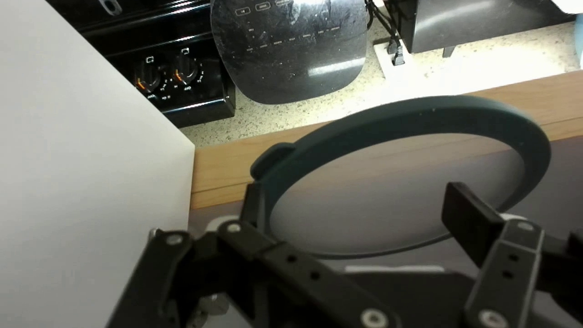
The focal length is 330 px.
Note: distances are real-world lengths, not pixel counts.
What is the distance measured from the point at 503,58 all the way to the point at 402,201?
564 mm

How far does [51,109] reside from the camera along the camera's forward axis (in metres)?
0.18

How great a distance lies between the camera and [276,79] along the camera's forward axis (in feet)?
2.03

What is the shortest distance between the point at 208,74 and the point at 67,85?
43.9cm

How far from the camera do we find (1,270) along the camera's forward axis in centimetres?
13.6

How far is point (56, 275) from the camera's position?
0.518 ft

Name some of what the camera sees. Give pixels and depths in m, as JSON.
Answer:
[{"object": "plate", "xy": [391, 196], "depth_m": 0.294}]

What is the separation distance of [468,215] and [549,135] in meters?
0.19

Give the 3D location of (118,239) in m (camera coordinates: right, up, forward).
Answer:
(-0.105, -0.045, 0.199)

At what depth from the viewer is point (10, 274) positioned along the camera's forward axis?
0.455ft

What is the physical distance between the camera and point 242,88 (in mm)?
626

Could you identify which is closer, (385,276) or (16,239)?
(385,276)

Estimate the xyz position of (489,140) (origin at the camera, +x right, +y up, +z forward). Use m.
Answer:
(0.158, 0.020, 0.271)

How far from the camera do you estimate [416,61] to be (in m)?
0.72

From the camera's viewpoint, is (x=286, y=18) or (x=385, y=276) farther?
(x=286, y=18)

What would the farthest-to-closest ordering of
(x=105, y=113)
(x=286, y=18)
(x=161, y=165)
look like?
(x=286, y=18), (x=161, y=165), (x=105, y=113)

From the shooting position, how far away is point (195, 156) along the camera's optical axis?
313 mm

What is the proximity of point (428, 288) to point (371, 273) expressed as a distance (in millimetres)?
15
